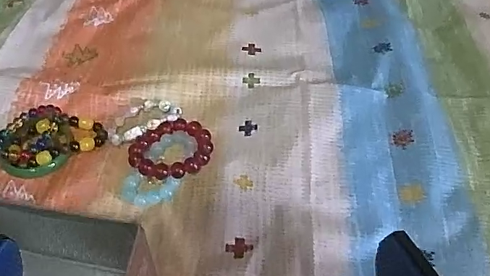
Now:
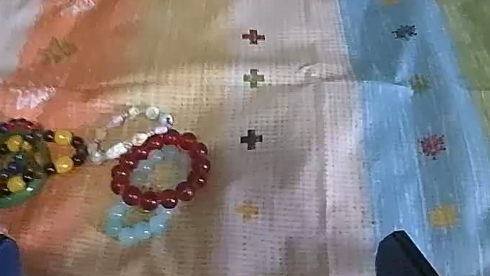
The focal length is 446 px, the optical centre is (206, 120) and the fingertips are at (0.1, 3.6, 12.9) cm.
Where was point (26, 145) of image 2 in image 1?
[53, 126]
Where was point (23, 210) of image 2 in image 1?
[48, 180]
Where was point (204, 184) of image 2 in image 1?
[207, 160]
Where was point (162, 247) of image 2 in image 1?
[170, 209]
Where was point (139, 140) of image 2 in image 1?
[153, 125]
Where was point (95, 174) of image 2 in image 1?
[113, 152]
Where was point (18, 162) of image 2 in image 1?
[46, 140]
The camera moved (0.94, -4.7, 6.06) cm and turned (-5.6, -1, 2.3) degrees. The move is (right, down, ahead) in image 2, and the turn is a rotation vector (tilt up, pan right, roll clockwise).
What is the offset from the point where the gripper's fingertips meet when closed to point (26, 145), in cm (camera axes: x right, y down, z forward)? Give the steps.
Match in image 1: (53, 126)
Lens distortion: large, but it mostly cancels out here
Corrected for the turn = (53, 126) rotated by (5.6, 1, -2.3) degrees = (61, 88)
Shift in y = 88 - 145 = -57 px
Pixels from centre = 88 - 120 = -32 px
Depth = (focal length * move down - pixels from centre * move ahead) / shift = (446 * (-4.7) - (-32) * 6.06) / (-57) = (-2096.2 - (-193.92)) / (-57) = -1902.28 / (-57) = 33.4 cm
Right of the camera ~ -14.4 cm
Down from the camera ~ 2.0 cm
From the fingertips = (right, down, depth) - fingertips = (-14.4, 2.0, 33.4) - (0.1, 3.6, 12.9) = (-14.5, -1.6, 20.5) cm
Between the fingers? no
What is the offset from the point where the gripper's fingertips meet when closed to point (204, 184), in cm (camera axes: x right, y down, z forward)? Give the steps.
Match in image 1: (207, 160)
Lens distortion: small
Corrected for the turn = (207, 160) rotated by (5.6, 1, -2.3) degrees = (215, 116)
Shift in y = 116 - 184 = -68 px
Pixels from centre = 116 - 120 = -4 px
Depth = (focal length * move down - pixels from centre * move ahead) / shift = (446 * (-4.7) - (-4) * 6.06) / (-68) = (-2096.2 - (-24.24)) / (-68) = -2071.96 / (-68) = 30.5 cm
Right of the camera = (x - centre x) * depth / focal length = (204 - 206) * 30.5 / 446 = -0.1 cm
Down from the camera = (y - centre y) * depth / focal length = (184 - 120) * 30.5 / 446 = 4.4 cm
From the fingertips = (right, down, depth) - fingertips = (-0.1, 4.4, 30.5) - (0.1, 3.6, 12.9) = (-0.2, 0.8, 17.6) cm
Between the fingers? no
